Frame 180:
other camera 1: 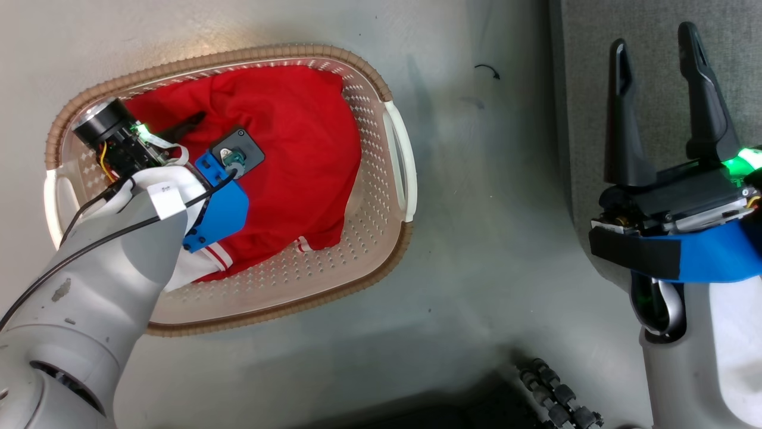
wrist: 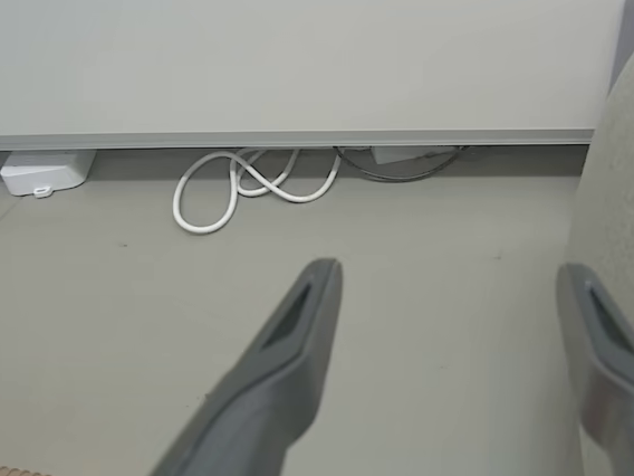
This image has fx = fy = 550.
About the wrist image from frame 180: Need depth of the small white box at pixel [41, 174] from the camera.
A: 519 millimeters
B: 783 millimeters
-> B
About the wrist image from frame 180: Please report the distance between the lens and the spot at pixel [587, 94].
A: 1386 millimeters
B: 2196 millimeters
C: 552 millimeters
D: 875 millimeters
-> C
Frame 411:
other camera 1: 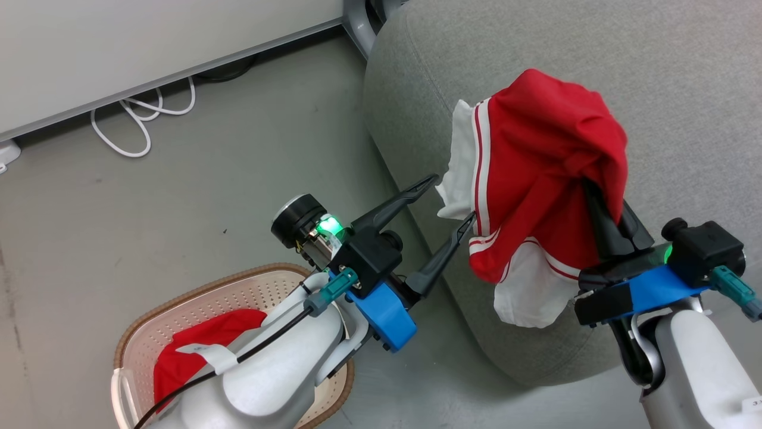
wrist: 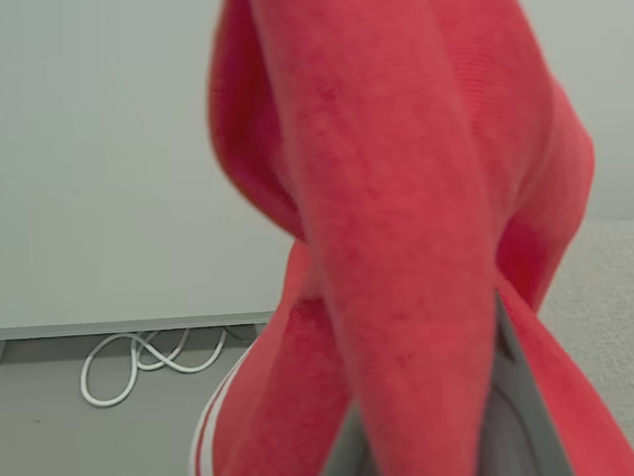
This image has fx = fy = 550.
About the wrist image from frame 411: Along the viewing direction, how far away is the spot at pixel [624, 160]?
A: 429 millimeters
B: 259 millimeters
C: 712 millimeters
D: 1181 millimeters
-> C
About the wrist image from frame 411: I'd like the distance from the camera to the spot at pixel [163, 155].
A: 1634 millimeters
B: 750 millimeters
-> B
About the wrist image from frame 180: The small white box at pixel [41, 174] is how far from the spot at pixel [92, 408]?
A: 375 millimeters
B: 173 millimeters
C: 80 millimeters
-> A
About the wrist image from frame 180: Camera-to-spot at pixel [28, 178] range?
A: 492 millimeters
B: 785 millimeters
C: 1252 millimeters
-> B
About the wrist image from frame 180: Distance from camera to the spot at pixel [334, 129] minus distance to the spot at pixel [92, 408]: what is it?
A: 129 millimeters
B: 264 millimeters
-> A
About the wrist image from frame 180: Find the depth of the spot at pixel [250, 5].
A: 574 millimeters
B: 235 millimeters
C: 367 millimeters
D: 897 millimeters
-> A
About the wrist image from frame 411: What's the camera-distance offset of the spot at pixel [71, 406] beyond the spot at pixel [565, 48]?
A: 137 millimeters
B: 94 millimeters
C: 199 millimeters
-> C
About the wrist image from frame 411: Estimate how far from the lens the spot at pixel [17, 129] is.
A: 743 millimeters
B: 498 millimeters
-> A
